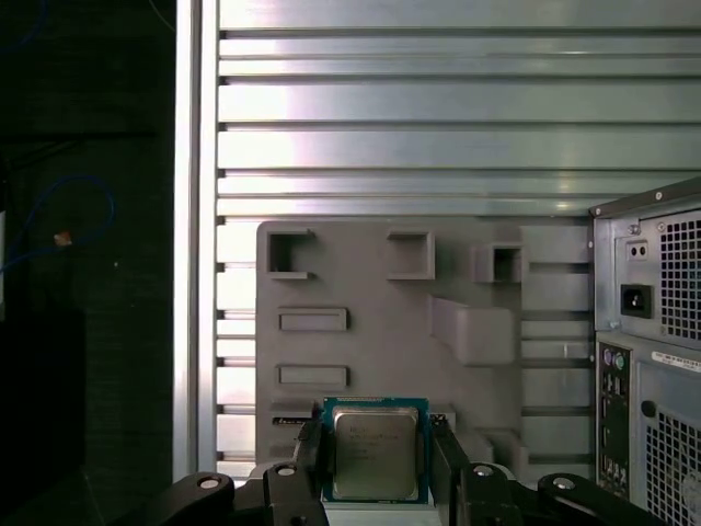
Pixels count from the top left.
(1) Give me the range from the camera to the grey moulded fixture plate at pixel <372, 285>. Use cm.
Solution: 35.7 cm
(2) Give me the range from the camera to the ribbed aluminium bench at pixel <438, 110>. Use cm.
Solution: 36.4 cm
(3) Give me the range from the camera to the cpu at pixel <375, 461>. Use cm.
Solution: 14.9 cm
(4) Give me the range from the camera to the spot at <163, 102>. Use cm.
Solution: 124.2 cm
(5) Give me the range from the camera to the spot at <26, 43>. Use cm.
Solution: 126.4 cm
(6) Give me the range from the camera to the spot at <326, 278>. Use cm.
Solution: 35.8 cm
